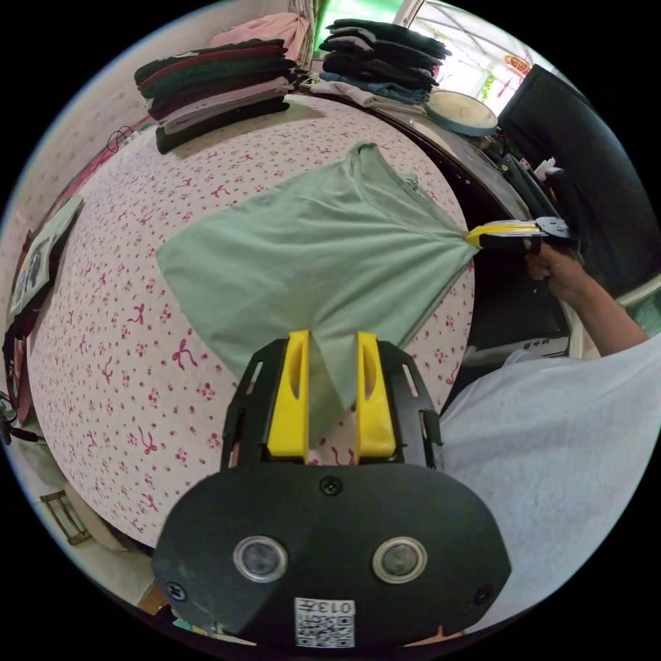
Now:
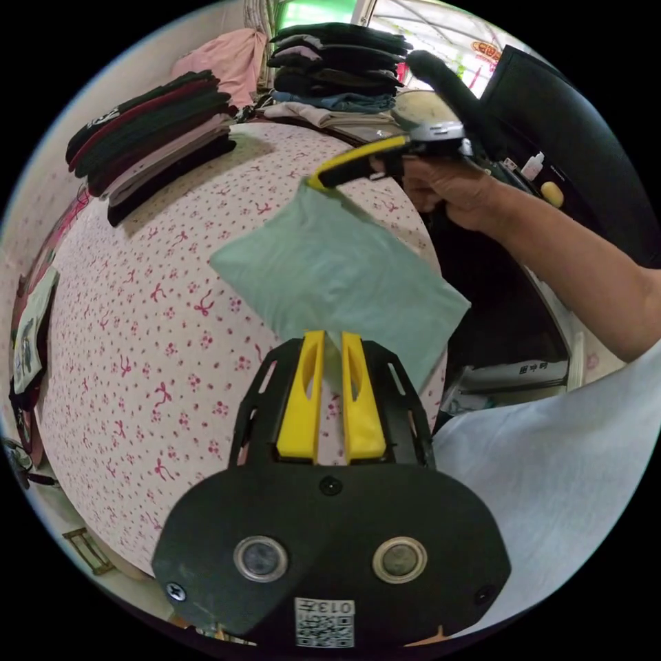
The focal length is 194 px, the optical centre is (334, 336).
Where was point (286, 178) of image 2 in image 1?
[340, 136]
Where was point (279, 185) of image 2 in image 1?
[334, 139]
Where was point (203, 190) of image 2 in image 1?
[263, 132]
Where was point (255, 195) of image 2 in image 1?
[314, 141]
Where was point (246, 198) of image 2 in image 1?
[307, 142]
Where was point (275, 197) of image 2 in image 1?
[332, 145]
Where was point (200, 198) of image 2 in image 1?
[261, 137]
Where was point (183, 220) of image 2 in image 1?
[246, 148]
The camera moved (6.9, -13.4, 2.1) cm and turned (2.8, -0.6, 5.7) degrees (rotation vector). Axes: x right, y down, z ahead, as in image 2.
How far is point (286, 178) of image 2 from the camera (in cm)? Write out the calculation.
Match in image 1: (340, 136)
Lens distortion: too large to triangulate
Depth ≈ 30.9 cm
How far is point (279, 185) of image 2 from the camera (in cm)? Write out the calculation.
Match in image 1: (334, 139)
Lens distortion: too large to triangulate
Depth ≈ 30.1 cm
